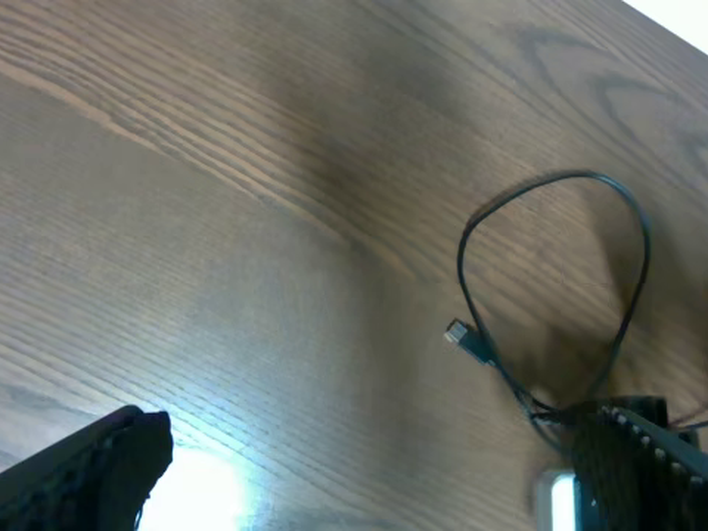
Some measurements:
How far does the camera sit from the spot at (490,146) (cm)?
The camera is 42.2 cm from the spot at (490,146).
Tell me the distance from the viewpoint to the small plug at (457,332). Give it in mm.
It's about 395 mm away.
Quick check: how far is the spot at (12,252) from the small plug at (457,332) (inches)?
approx 13.3 in
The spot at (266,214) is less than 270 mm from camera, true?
no
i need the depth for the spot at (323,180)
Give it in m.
Estimated at 0.392 m.
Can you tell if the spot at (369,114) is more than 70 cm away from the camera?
no
